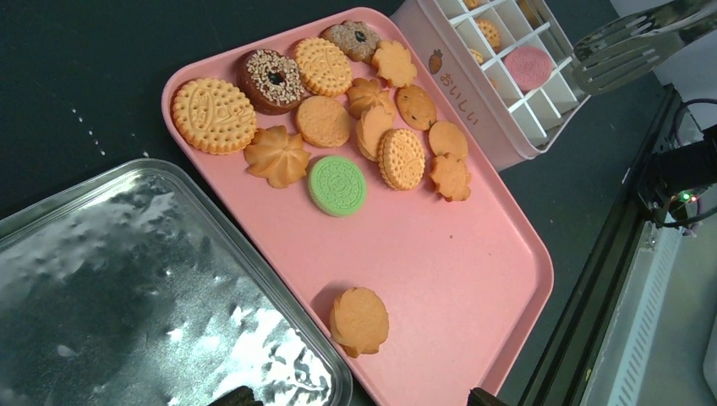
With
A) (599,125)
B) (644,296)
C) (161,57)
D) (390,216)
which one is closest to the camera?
(161,57)

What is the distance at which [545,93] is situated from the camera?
381 mm

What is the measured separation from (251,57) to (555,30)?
1.126 feet

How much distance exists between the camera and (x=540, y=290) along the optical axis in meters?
0.336

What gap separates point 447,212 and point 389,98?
107 millimetres

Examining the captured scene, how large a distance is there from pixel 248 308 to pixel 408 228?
13.3 cm

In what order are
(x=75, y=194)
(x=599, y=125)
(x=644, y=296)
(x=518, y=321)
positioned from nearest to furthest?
(x=75, y=194) → (x=518, y=321) → (x=644, y=296) → (x=599, y=125)

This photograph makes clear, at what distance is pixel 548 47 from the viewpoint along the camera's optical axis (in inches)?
15.34

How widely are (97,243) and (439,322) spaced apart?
0.220 metres

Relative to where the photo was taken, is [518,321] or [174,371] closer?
[174,371]

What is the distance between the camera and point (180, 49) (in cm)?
22.7

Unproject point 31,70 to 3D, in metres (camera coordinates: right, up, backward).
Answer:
(-0.167, 0.068, -0.184)

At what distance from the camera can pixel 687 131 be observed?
673 millimetres

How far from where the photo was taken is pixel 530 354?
0.314 meters

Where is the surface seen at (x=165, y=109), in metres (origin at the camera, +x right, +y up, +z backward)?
(-0.110, 0.054, -0.205)

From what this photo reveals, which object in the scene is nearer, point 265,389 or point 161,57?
point 265,389

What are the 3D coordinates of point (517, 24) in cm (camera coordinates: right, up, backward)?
(16.4, 19.0, -38.3)

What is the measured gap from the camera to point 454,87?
1.083 feet

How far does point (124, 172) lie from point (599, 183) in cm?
50.0

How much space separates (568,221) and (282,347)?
1.109 feet

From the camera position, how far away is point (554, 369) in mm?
321

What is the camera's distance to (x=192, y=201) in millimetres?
204

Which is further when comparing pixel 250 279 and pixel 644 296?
pixel 644 296
